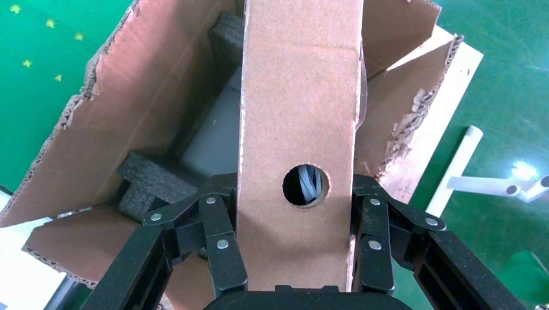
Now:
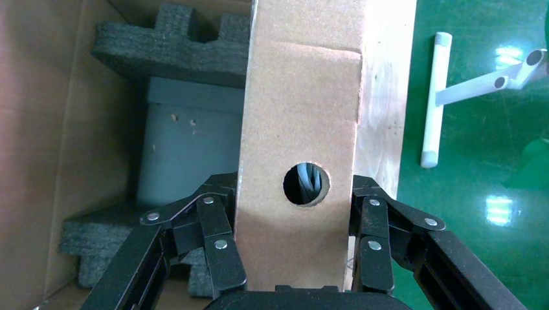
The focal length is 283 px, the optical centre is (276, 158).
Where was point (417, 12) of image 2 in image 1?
[461, 101]
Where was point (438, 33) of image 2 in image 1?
[472, 127]
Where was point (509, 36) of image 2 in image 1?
[532, 154]
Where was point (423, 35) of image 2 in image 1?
[458, 123]
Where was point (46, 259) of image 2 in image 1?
[107, 174]
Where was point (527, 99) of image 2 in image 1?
[528, 216]
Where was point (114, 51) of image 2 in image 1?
[227, 37]
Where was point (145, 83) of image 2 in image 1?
[230, 69]
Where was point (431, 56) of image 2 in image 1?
[458, 143]
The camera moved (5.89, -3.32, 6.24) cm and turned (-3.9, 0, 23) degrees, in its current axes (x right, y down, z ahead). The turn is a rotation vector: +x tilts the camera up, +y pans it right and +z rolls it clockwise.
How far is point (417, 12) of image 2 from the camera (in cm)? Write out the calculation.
Match in image 1: (461, 101)
Lens distortion: small
Corrected for the turn = (461, 101) rotated by (3.9, 0, -23) degrees = (424, 11)
Shift in x = 424 - 417 = 7 px, too small to triangulate
Estimated depth ≈ 112.8 cm
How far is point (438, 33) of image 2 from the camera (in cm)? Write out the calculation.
Match in image 1: (472, 127)
Lens distortion: small
Corrected for the turn = (472, 127) rotated by (3.9, 0, -23) degrees = (444, 32)
Shift in x = 444 - 438 = 6 px, too small to triangulate
Estimated depth ≈ 112.8 cm
